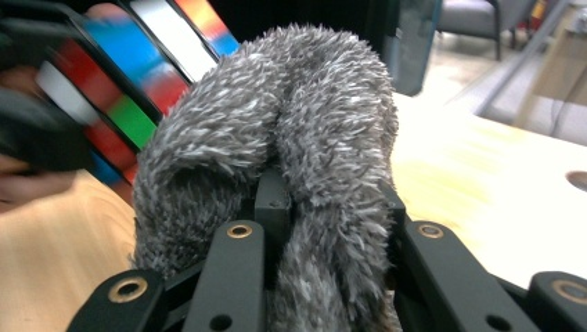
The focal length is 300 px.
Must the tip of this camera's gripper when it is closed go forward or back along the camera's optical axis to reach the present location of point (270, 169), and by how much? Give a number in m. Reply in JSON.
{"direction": "back", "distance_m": 0.022}

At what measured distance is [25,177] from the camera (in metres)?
0.180

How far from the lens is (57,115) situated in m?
0.096

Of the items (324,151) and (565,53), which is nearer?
(324,151)

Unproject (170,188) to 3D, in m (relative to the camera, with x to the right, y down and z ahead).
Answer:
(-0.035, 0.007, 0.087)

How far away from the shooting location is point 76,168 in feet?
0.345

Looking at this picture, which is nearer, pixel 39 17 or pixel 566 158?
pixel 39 17

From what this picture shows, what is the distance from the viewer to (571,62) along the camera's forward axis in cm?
115.1

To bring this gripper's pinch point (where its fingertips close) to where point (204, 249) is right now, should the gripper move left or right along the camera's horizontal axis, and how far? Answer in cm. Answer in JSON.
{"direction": "left", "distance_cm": 3.5}

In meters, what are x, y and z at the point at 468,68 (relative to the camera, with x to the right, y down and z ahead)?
(1.447, -0.801, 2.458)

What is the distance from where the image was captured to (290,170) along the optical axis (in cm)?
8.4

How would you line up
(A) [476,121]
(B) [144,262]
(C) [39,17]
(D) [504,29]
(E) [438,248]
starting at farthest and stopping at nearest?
(D) [504,29], (A) [476,121], (C) [39,17], (B) [144,262], (E) [438,248]

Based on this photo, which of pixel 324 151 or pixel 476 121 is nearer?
pixel 324 151

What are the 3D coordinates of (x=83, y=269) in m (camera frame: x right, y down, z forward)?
(-0.173, 0.086, 0.248)

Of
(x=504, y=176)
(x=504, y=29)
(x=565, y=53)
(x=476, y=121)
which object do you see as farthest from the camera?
(x=504, y=29)

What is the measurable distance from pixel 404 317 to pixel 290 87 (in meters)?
0.068

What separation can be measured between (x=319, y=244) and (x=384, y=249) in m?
0.015

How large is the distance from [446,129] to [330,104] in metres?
0.398

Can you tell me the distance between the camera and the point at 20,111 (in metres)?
0.094

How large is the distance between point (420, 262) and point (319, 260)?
0.022 m

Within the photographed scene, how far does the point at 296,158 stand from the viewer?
0.269ft

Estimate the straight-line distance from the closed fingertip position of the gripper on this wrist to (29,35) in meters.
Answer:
0.148

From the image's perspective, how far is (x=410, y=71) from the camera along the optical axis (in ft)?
5.856

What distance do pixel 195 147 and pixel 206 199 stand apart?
16 millimetres

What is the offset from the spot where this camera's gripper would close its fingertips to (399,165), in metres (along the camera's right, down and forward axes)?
(0.118, -0.007, 0.244)

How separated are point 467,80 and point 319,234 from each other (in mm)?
2603

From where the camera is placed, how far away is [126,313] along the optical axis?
0.165 feet
